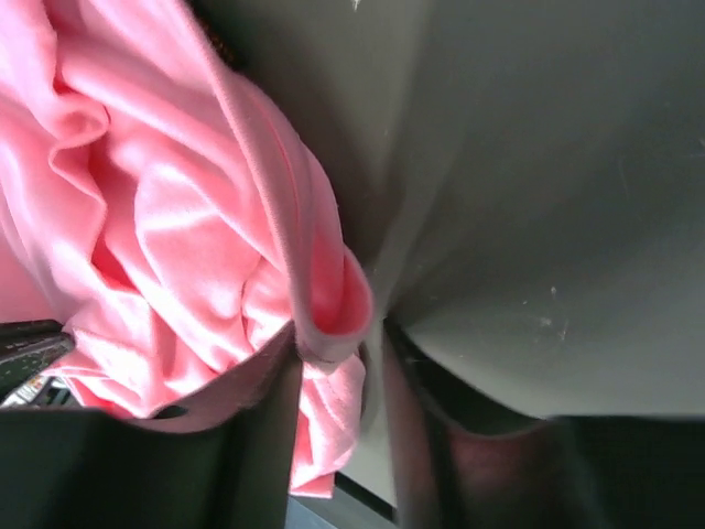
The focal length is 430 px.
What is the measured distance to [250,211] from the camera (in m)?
0.112

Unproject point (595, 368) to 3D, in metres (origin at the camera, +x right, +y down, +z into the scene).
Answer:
(0.065, 0.027, 0.114)

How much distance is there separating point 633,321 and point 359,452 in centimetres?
19.8

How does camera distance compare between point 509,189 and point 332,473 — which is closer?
point 509,189

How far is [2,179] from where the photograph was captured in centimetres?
16.4

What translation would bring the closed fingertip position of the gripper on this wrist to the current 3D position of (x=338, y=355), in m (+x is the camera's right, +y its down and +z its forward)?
(0.000, 0.003, -0.034)

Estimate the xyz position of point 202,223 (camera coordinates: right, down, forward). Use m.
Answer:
(-0.042, -0.013, 0.120)

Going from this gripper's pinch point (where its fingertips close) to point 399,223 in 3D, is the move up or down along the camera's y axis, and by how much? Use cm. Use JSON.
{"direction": "up", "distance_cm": 3.2}

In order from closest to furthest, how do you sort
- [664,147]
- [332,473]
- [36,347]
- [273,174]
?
[664,147], [273,174], [36,347], [332,473]

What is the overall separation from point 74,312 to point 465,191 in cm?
16.4

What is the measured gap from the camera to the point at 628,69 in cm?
6.7

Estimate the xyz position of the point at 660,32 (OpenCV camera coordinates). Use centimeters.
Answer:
(4.5, -3.5, 6.3)

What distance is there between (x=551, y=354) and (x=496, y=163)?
0.196 ft

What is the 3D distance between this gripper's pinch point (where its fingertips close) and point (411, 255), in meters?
0.042

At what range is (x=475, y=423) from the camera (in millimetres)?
68

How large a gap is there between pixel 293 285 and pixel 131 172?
81 mm

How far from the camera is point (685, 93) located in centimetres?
6.6

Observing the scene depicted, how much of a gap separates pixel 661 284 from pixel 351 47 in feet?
0.265

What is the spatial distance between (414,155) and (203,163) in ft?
0.176

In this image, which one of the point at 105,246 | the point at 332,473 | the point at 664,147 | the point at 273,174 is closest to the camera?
the point at 664,147

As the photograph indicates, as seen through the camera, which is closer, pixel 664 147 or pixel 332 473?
pixel 664 147

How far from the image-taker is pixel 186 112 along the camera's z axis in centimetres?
11.0

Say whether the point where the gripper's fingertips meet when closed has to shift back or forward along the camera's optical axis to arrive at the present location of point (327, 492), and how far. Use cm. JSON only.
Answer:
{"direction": "forward", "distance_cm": 7.5}

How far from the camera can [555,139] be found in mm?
80

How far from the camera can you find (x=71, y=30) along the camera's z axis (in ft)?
0.372

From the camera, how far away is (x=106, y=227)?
0.484ft
